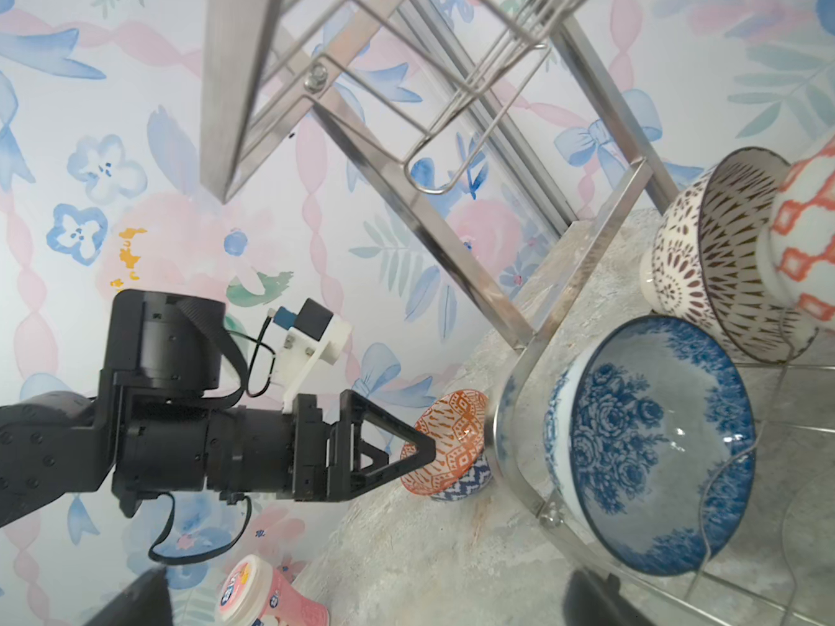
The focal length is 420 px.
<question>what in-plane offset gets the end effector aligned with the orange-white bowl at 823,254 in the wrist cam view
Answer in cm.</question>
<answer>right 19.3, then up 4.5</answer>
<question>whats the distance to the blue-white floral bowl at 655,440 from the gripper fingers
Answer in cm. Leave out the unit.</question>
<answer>23.4</answer>
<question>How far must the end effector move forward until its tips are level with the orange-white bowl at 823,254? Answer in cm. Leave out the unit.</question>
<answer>11.0</answer>
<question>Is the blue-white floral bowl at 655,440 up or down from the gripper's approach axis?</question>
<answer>down</answer>
